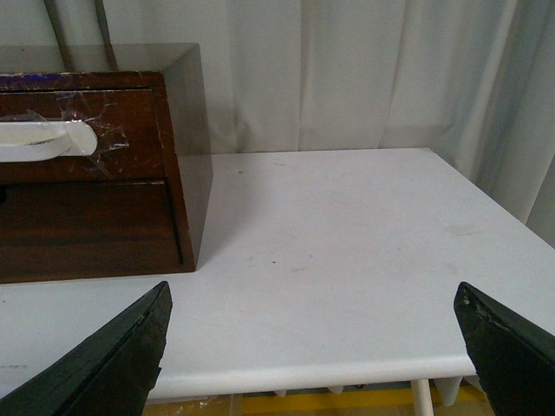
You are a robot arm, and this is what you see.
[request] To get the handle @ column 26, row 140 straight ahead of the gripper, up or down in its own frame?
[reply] down
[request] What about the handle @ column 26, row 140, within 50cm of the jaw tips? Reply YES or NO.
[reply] YES
